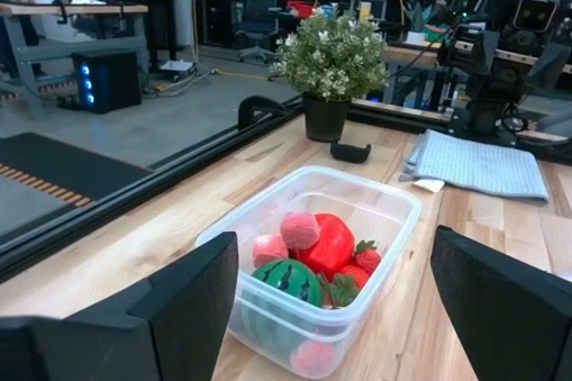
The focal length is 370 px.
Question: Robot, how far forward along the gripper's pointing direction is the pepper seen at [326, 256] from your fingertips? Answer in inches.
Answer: 6.1 in

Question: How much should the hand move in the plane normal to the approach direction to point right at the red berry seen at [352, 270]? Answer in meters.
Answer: right 0.031 m / down 0.108 m

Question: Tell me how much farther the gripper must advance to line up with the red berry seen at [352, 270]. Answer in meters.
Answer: 0.150 m

